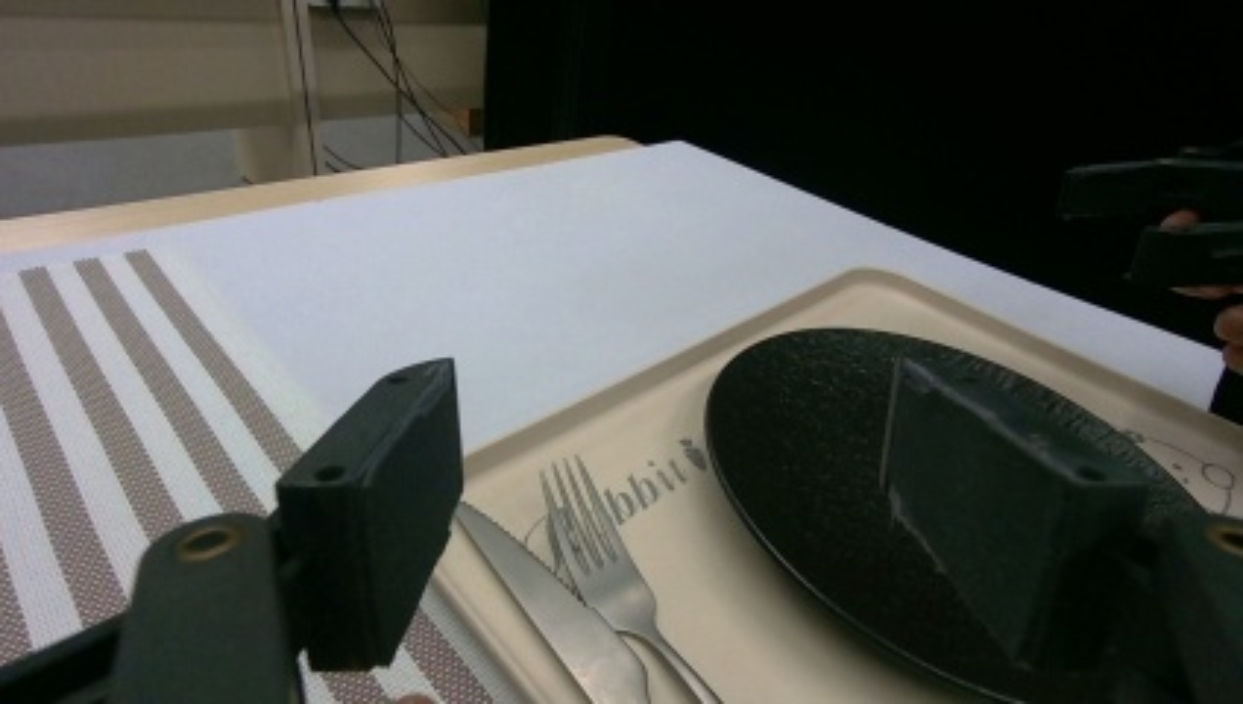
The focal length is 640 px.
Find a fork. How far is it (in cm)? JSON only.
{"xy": [611, 582], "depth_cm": 22.4}
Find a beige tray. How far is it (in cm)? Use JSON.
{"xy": [775, 652], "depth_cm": 21.1}
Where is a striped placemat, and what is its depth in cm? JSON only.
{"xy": [156, 426], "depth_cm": 25.8}
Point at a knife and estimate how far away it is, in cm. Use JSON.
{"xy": [593, 652], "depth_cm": 20.1}
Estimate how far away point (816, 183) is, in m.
1.18
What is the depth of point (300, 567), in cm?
6.6
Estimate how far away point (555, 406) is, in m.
0.31
